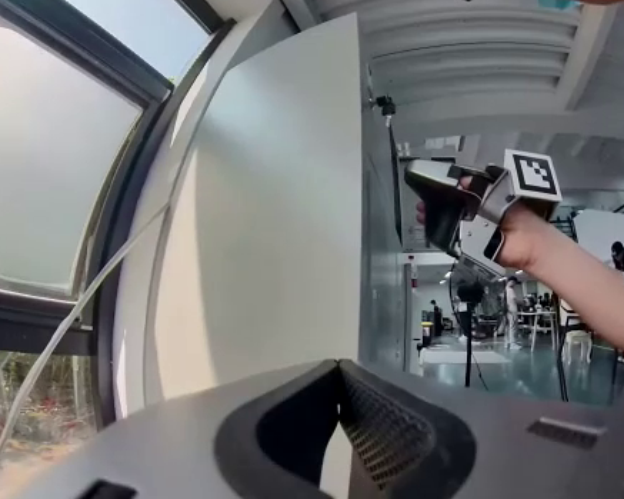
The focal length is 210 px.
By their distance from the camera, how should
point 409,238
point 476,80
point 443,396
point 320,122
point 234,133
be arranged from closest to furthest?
1. point 443,396
2. point 320,122
3. point 234,133
4. point 409,238
5. point 476,80

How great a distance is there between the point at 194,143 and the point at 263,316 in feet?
1.499

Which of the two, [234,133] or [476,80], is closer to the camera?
[234,133]

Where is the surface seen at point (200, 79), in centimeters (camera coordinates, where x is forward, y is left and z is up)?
(66.5, 43.3, 64.4)

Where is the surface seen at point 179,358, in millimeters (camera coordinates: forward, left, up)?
(295, 213, -169)

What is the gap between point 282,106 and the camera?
337mm

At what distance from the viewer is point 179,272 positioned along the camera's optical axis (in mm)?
344

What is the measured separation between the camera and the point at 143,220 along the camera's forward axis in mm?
496

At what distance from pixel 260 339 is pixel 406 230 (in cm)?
68.4

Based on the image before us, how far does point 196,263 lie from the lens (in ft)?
1.065

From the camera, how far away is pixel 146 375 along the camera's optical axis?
0.341 metres

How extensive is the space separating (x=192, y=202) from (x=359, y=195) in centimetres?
32.2

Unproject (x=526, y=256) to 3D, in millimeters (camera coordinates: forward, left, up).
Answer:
(179, -243, -6)

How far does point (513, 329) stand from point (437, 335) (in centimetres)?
162.6

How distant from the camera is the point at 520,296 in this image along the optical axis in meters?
3.209

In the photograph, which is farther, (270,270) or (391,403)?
(270,270)

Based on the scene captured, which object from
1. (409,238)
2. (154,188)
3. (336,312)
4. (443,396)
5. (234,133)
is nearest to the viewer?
(443,396)

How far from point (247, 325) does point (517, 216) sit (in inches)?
13.46

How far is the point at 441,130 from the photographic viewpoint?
4.943ft

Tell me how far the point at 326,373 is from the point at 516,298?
5.274 m

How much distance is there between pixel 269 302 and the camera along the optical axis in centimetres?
23.9

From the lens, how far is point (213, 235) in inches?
12.64
